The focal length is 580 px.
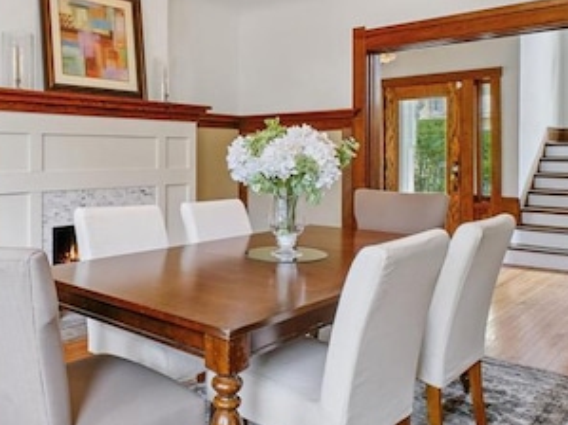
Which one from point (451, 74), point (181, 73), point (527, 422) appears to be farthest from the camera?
point (451, 74)

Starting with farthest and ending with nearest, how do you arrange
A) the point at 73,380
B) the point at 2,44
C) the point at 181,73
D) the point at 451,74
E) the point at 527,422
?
the point at 451,74 > the point at 181,73 > the point at 2,44 > the point at 527,422 > the point at 73,380

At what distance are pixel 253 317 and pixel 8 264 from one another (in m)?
0.63

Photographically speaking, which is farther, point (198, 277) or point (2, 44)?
point (2, 44)

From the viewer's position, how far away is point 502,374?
3254 mm

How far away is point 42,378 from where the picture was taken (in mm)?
1334

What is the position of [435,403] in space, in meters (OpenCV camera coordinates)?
(0.52, 0.66, 2.15)

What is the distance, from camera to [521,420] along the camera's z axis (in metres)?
2.71

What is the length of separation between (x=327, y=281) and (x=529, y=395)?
1.58 metres

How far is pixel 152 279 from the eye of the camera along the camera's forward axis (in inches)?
75.2

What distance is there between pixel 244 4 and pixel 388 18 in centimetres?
147

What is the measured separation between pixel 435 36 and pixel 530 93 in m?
3.48

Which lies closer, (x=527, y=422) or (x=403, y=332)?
(x=403, y=332)

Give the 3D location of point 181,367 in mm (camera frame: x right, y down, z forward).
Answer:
(-395, 579, 2185)

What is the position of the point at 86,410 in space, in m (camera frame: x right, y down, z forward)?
(-0.53, 0.53, 1.53)

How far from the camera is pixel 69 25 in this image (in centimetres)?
379

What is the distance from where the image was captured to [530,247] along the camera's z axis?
6.45 meters

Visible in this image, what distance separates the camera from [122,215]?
98.9 inches

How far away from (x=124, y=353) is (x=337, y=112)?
10.9 ft

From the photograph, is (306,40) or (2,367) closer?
(2,367)

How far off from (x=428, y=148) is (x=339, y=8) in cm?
310

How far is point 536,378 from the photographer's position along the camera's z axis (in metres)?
3.21

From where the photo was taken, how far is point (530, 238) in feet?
21.7
